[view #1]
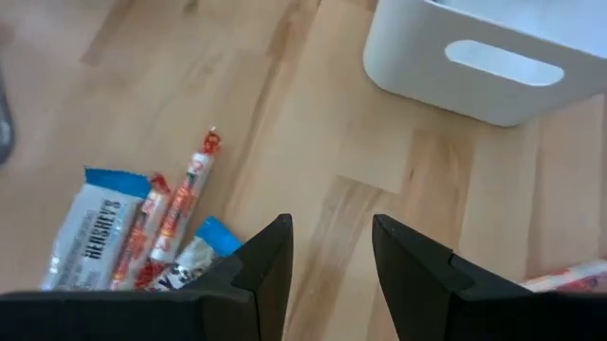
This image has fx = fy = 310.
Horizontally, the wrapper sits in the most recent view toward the left.
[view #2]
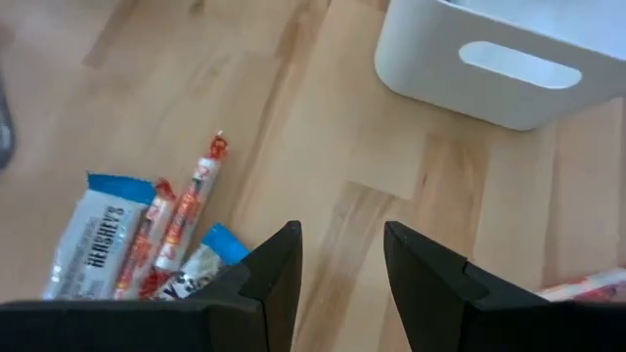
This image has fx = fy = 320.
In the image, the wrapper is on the left.
